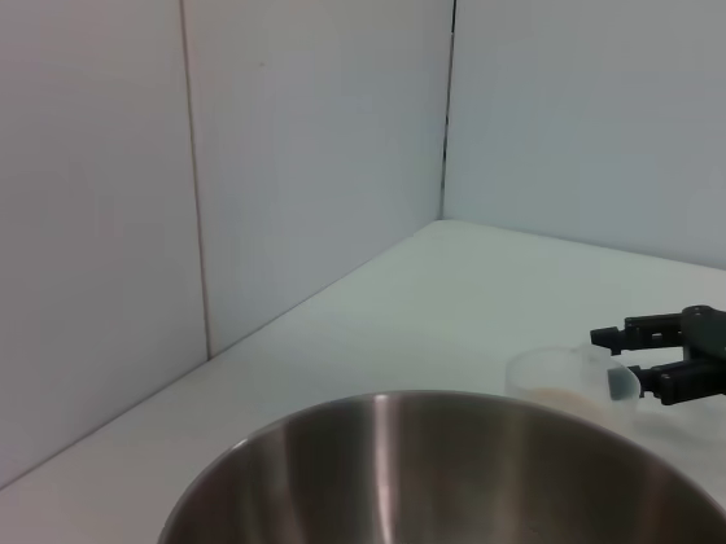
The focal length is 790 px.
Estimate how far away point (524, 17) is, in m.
0.77
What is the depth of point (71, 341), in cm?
48.0
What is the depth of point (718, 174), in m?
0.74
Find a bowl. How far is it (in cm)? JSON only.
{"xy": [449, 507], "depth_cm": 39.9}
